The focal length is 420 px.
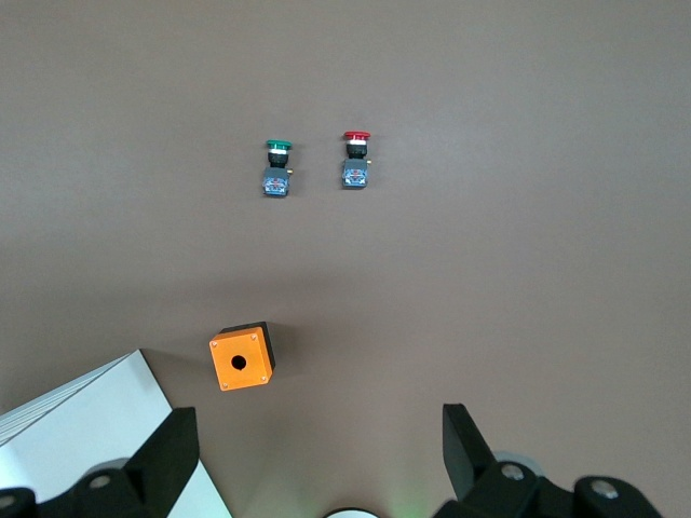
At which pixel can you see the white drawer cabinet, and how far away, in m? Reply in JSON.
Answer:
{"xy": [77, 437], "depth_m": 0.472}

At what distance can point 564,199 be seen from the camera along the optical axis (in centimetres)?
62.3

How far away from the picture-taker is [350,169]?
599mm

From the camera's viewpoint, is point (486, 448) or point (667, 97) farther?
point (667, 97)

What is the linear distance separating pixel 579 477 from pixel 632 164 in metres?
0.511

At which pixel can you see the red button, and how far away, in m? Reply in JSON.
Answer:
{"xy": [354, 162], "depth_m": 0.601}

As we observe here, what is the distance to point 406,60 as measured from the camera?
59.9 centimetres

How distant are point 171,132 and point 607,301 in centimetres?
71.5

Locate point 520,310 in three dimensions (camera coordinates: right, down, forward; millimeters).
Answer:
(269, 77, 649)

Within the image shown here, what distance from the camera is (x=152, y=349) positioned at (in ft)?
2.198

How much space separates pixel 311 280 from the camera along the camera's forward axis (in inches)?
25.55

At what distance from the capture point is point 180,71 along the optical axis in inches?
23.94

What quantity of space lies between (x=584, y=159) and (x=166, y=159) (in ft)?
2.046

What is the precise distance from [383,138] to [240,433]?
0.525 metres

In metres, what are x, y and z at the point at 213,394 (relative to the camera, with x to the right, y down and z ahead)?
(-0.220, 0.218, 0.679)

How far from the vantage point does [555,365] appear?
0.661 m

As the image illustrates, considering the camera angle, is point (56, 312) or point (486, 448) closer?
point (486, 448)

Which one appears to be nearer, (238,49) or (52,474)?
(52,474)

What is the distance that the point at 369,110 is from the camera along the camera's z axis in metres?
0.611
